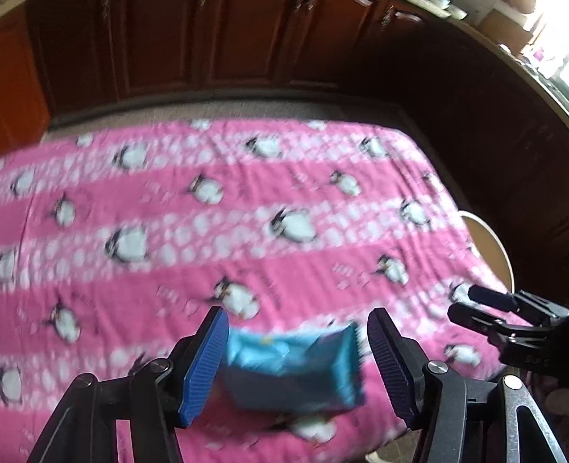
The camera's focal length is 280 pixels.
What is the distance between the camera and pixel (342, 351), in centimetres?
16.3 cm

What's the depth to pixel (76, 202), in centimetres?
27.5 cm

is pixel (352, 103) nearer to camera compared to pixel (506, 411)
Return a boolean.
False

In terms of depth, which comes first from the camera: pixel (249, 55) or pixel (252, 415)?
Pixel (252, 415)

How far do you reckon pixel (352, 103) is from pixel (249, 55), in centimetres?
71.7 cm

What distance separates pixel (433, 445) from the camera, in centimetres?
4.0 cm

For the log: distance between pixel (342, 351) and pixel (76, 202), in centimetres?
34.2 cm

